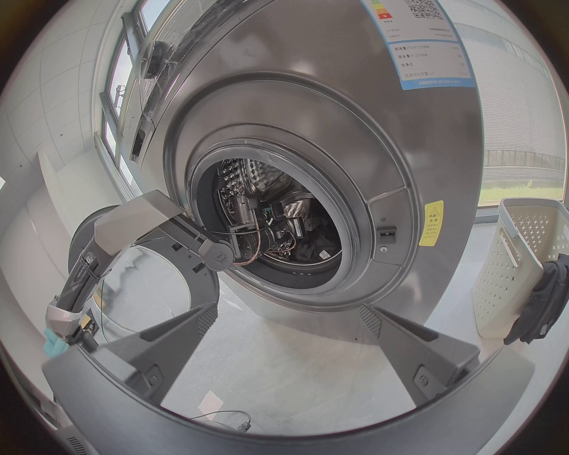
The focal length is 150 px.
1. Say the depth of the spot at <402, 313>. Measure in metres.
0.218
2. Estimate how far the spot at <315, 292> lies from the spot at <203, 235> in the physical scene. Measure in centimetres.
23.6
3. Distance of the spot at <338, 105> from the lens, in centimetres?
9.8
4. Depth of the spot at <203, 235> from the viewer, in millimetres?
242
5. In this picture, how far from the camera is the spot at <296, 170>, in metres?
0.150
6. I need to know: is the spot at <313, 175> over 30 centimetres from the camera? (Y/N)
N
